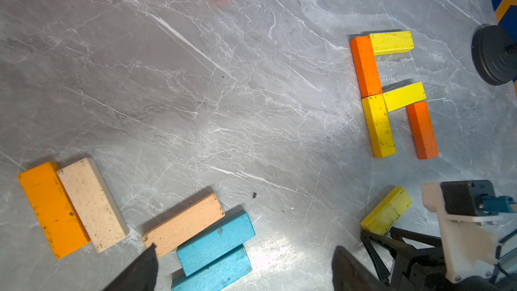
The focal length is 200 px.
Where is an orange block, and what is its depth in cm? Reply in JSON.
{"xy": [417, 110], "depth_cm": 33.2}
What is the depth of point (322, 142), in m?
0.296
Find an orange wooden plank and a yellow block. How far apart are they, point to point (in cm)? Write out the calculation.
Orange wooden plank: at (58, 218), depth ≈ 19.7 cm
Yellow block: at (396, 203), depth ≈ 30.4 cm
Gap across the image ≈ 41.5 cm
Depth gap = 30.4 − 19.7 = 10.7 cm
Total distance = √(gap across the image² + depth gap²) = √(41.5² + 10.7²) = 42.9 cm
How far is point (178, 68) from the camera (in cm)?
25.3
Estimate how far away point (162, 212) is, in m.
0.234
